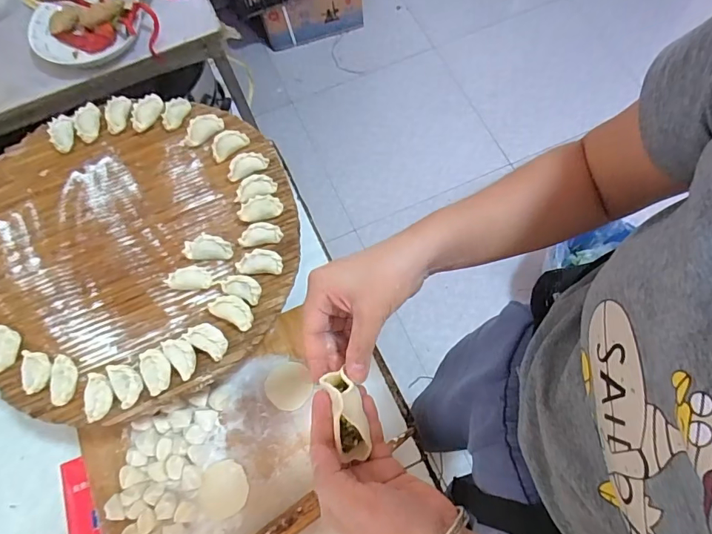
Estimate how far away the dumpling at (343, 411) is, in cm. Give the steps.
Opposite edges: (335, 371), (359, 462)
Real size ≈ 7.0 cm
Apparent size = √((359 − 335)² + (462 − 371)²) = 94 px
Focal length ≈ 450 px
Distance = focal length × real size / apparent size = 450 × 7.0 / 94 = 33.5 cm
